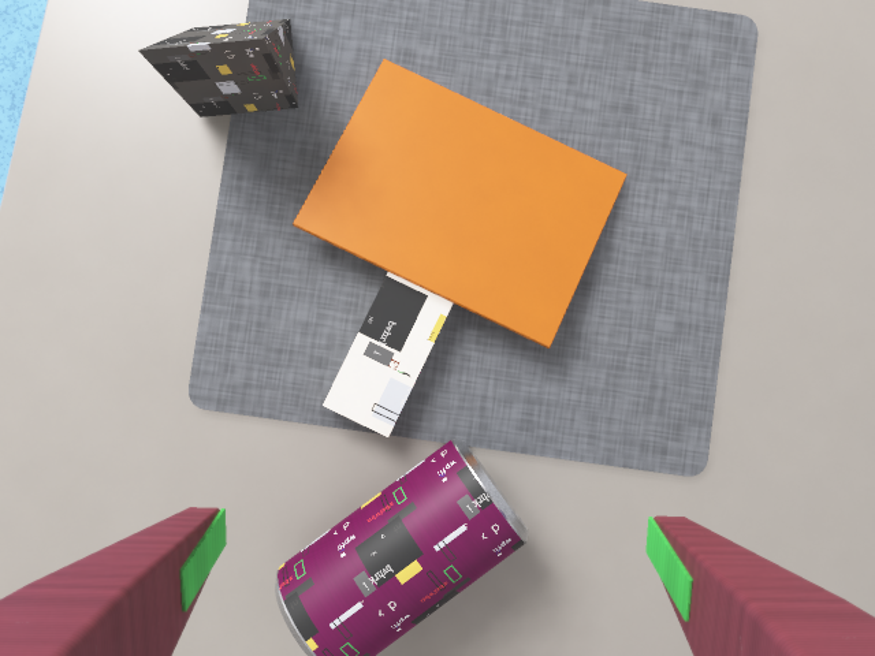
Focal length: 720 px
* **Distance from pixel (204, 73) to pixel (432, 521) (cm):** 25
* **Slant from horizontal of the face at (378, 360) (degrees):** 0
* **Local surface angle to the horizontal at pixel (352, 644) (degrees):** 28
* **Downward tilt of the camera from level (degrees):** 87
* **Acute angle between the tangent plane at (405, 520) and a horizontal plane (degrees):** 33
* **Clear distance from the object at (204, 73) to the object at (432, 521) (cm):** 21
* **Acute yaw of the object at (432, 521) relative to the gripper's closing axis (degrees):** 37
